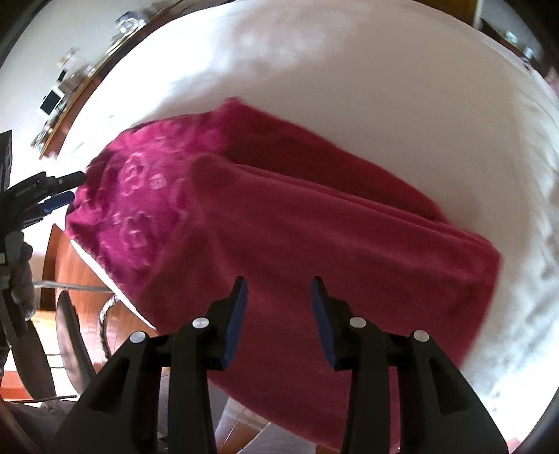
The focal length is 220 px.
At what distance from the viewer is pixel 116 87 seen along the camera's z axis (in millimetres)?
424

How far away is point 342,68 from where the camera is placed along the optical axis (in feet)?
0.755

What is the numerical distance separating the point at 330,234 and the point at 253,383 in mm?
137

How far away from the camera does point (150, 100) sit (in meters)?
0.344

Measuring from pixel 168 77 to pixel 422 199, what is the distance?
495mm

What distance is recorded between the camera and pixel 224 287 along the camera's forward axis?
0.172 meters

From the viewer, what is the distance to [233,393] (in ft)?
0.468

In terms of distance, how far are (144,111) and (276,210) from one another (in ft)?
1.310

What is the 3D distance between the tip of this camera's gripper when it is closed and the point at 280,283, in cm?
3.3

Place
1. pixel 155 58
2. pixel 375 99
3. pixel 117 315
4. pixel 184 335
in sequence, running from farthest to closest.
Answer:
1. pixel 117 315
2. pixel 155 58
3. pixel 375 99
4. pixel 184 335

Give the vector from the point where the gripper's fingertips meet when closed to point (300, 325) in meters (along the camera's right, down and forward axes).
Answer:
(0.017, 0.038, 0.023)

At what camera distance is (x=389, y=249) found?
14.0 centimetres

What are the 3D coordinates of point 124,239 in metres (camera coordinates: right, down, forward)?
(-0.202, 0.017, 0.237)

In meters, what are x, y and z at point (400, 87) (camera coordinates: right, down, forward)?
(0.160, -0.181, 0.206)

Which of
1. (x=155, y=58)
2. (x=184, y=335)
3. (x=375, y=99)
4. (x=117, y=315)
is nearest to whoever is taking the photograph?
(x=184, y=335)

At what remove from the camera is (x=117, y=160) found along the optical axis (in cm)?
27.9

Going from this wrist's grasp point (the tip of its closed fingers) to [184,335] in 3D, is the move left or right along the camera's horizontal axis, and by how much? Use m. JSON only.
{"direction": "left", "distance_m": 0.036}

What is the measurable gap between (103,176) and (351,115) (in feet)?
1.250

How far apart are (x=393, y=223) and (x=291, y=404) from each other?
163mm

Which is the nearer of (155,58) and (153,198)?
(153,198)

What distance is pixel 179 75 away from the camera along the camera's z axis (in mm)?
328

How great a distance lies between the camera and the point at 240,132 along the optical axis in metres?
0.186

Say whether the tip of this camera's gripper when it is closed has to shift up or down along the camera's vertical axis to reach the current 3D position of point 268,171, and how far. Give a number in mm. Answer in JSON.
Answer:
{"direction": "up", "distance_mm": 82}

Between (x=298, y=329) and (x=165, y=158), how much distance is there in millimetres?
236

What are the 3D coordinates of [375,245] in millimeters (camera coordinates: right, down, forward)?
(70, 13, 143)

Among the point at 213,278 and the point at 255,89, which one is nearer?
the point at 213,278

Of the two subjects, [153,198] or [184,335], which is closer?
[184,335]
